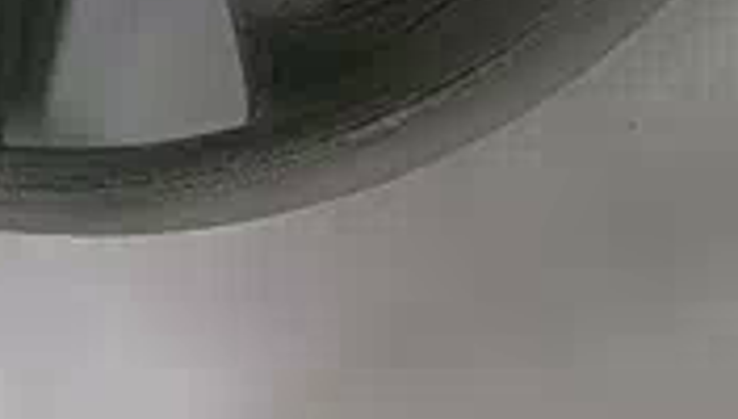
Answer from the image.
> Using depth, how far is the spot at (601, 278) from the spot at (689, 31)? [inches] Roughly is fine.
Estimated: 2 inches.
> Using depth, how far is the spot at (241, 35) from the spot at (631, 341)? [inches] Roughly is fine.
Estimated: 4 inches.
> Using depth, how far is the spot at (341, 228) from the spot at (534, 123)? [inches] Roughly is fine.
Estimated: 2 inches.
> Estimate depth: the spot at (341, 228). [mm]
Depth: 192 millimetres.
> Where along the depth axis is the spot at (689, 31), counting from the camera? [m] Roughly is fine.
The spot at (689, 31) sits about 0.18 metres away.
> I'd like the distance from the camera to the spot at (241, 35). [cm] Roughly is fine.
Its depth is about 18 centimetres.
